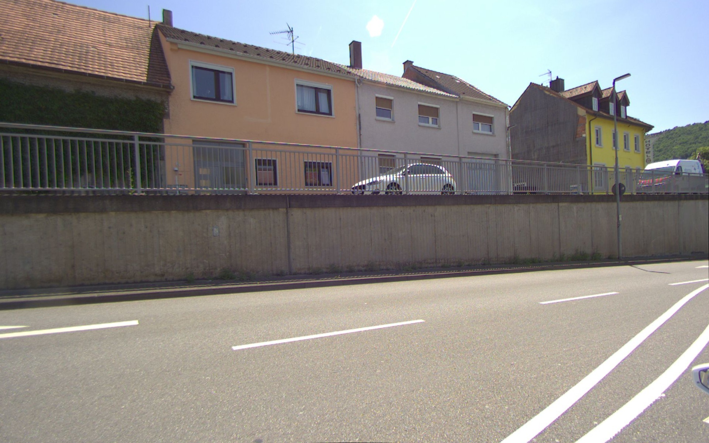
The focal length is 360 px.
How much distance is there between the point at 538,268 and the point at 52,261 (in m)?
13.8

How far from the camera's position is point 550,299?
7.45 meters

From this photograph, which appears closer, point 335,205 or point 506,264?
point 335,205

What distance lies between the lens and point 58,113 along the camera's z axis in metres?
12.2

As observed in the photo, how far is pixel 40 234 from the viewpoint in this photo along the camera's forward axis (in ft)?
22.9

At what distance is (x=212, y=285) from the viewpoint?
7662 mm

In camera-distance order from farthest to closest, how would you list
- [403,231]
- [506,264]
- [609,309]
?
[506,264] > [403,231] > [609,309]

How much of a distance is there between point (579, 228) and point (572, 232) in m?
0.51

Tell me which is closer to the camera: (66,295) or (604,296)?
(66,295)

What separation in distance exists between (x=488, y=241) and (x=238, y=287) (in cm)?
929

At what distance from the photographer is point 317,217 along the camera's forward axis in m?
9.89

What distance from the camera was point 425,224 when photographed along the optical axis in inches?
466

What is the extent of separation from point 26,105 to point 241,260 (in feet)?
31.5

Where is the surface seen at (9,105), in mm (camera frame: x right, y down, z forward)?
(-11060, -3632, 11566)

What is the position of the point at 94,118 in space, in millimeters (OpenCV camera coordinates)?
(-9333, -3614, 12920)

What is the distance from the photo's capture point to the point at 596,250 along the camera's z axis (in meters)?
17.1

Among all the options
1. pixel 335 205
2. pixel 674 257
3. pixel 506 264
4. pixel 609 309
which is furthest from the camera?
pixel 674 257

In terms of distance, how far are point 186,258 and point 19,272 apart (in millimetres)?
2843

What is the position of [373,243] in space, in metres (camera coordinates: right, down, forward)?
(0.48, 0.56, 10.80)

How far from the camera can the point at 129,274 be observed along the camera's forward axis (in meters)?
7.68

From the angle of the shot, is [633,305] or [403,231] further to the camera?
[403,231]

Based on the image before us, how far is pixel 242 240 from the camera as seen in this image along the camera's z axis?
8.88 meters

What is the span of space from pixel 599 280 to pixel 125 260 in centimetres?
1207
